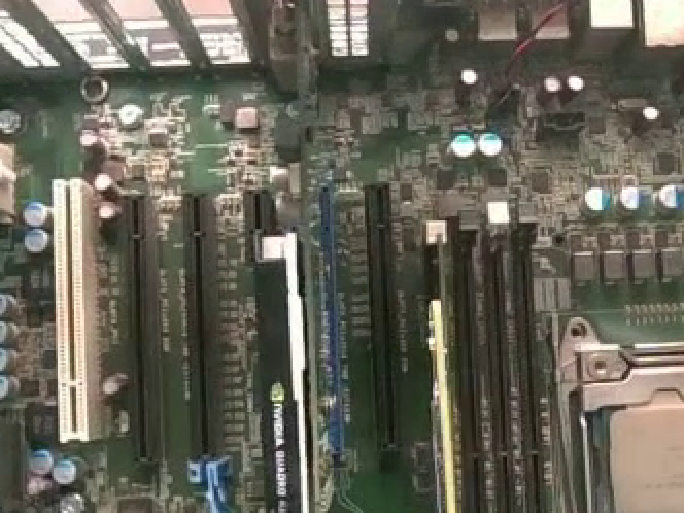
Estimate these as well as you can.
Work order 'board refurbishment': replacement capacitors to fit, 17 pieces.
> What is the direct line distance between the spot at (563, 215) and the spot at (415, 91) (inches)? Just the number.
2.7
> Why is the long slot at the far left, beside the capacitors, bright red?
That long slot isn't red; it is a cream or off-white colour.
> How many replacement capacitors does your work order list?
17 pieces
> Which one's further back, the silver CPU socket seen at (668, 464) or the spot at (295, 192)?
silver CPU socket seen at (668, 464)
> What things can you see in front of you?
I can see a circuit board with expansion slots, a graphics card, memory slots with a module, capacitors, and a processor in its socket.
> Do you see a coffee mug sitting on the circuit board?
No, there is no coffee mug on the board.
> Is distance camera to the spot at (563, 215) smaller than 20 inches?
yes
